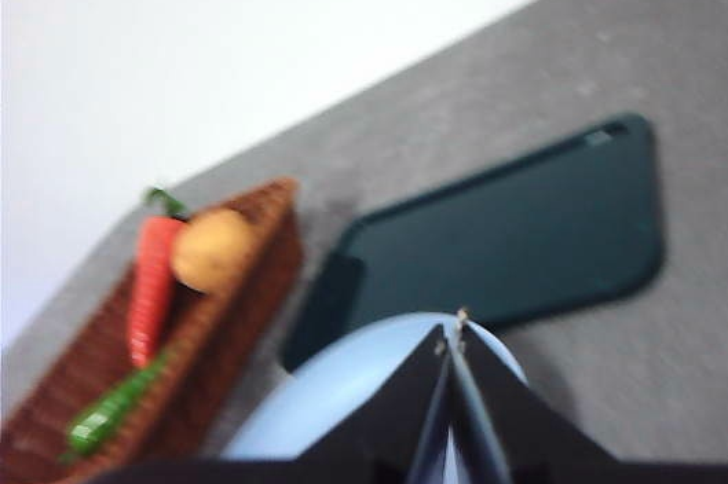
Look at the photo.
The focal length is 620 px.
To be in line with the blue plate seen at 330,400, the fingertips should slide 0.071 m left.
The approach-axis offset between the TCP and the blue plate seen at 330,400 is 0.198 m.
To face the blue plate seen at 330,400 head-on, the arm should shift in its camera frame down.
